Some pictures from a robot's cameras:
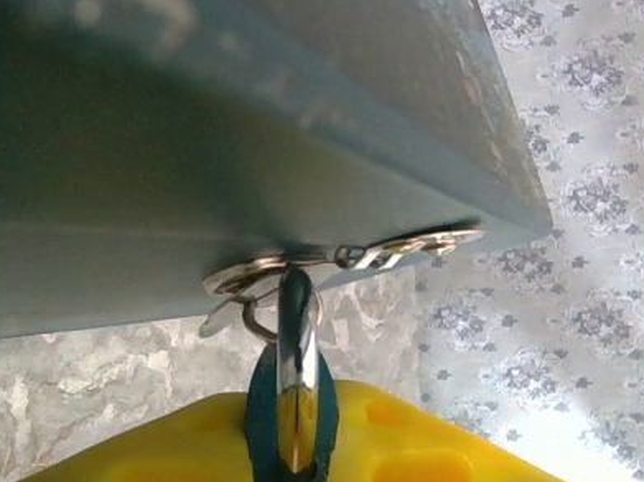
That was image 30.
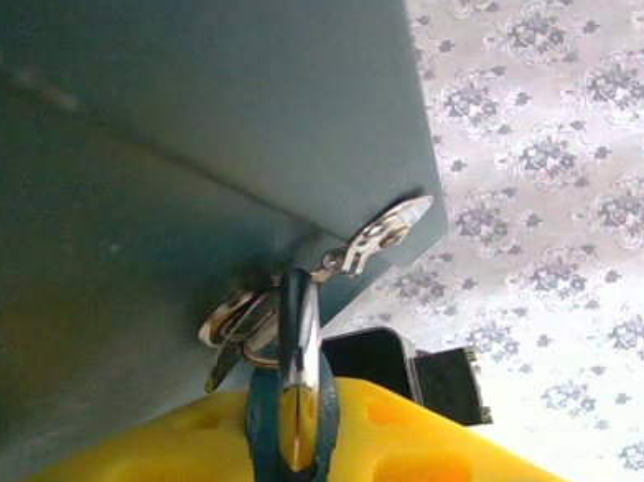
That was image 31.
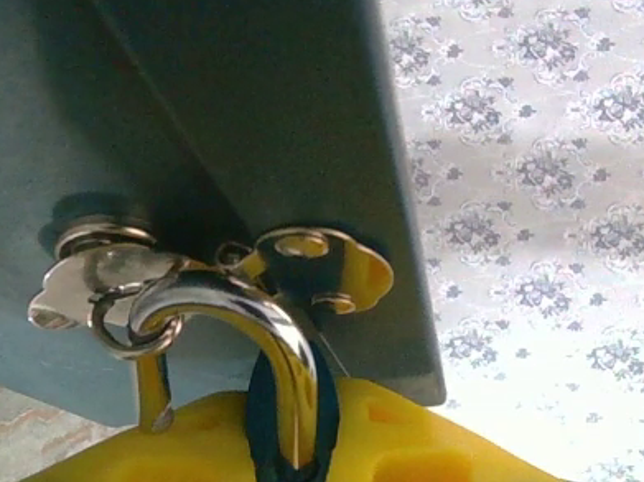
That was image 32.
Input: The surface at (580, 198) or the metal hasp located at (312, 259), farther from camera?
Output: The surface at (580, 198) is the more distant one.
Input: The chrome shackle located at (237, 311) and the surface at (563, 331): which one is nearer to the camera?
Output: The nearer one is the chrome shackle located at (237, 311).
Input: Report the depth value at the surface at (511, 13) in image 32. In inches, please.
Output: The surface at (511, 13) in image 32 sits about 21.3 inches away.
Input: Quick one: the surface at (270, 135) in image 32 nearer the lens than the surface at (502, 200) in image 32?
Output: yes
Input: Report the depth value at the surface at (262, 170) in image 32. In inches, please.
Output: Roughly 2.7 inches.
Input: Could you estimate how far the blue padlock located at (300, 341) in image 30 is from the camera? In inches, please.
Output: Depth: 3.0 inches.
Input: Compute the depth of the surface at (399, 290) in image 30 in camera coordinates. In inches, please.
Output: The camera is 21.5 inches from the surface at (399, 290) in image 30.
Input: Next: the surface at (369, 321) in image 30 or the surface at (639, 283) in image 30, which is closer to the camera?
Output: That would be the surface at (369, 321) in image 30.
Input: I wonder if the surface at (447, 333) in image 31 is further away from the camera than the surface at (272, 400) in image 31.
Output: yes
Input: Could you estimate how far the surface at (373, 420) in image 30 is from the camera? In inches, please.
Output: Roughly 3.3 inches.
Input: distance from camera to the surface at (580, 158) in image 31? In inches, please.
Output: Roughly 22.5 inches from the viewpoint.
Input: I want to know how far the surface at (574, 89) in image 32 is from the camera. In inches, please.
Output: Maybe 21.5 inches.
